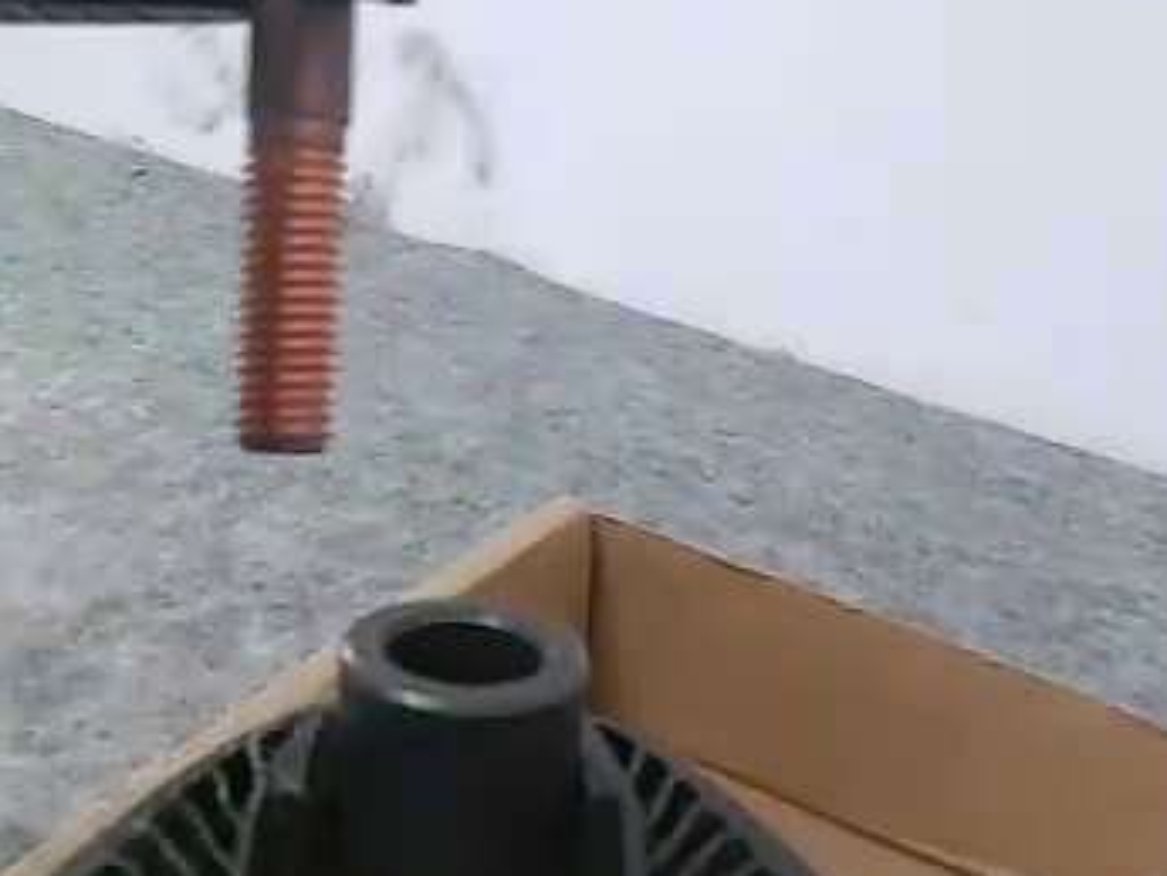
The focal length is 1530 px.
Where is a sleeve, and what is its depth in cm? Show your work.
Location: (444, 843)
Opposite edges: (336, 853), (579, 862)
Size in pixels = √((579 − 336)² + (862 − 853)²) = 243 px
True size ≈ 1.9 cm
Distance = focal length × true size / size in pixels = 1530 × 1.9 / 243 = 12.0 cm
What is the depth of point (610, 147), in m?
0.44
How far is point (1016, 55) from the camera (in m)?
0.38
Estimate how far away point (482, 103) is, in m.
0.46
